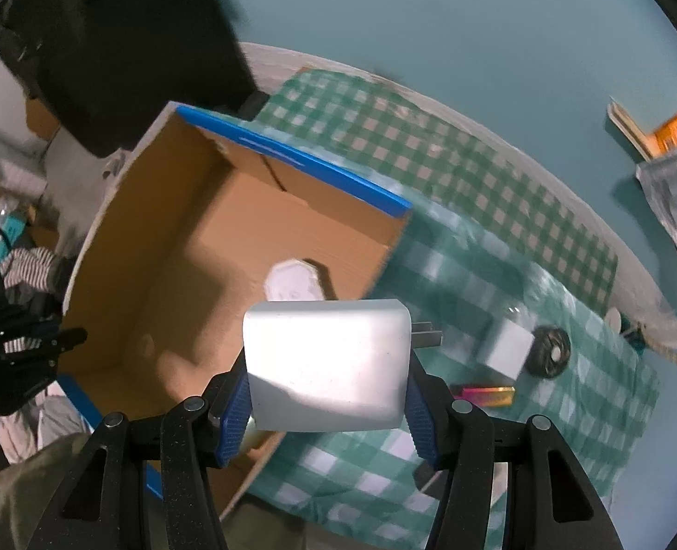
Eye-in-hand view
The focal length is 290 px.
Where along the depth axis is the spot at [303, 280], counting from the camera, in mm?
261 millimeters.
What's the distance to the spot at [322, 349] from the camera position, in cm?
10.1 centimeters.
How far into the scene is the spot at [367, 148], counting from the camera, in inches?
26.5 inches.
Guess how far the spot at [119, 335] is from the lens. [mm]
263 millimeters.
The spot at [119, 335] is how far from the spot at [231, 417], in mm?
299 millimeters.
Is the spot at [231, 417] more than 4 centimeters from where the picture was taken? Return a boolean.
True
